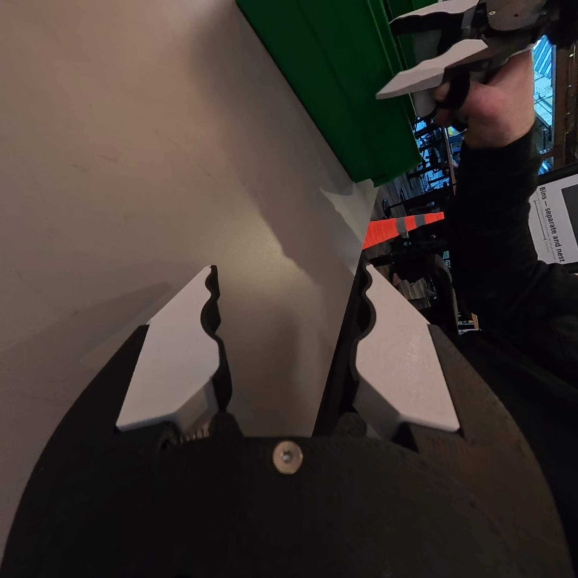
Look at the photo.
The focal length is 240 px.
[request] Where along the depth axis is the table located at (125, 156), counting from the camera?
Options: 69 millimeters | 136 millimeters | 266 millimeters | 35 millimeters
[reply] 136 millimeters
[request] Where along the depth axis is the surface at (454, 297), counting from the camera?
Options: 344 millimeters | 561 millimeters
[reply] 561 millimeters
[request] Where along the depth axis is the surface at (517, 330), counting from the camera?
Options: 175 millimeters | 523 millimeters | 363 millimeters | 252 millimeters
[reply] 363 millimeters
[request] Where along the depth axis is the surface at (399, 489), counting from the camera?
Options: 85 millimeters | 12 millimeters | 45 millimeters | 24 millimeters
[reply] 45 millimeters
